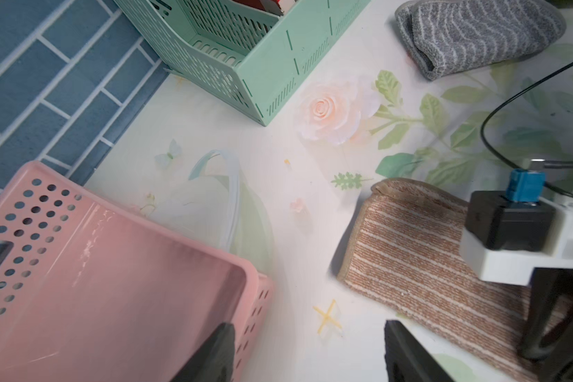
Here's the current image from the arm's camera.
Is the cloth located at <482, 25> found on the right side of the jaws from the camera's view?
yes
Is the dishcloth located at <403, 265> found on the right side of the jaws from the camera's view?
yes
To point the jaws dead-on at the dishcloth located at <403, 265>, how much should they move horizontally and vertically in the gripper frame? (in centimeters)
right 9.1 centimeters, then down 8.2 centimeters
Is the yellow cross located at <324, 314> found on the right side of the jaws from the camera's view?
yes
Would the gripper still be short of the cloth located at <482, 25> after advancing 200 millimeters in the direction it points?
yes
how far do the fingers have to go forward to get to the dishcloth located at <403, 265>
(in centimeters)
~11.1 centimeters
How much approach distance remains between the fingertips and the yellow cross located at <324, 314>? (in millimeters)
~89 millimeters
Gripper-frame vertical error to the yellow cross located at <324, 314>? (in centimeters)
down 12.0 centimeters
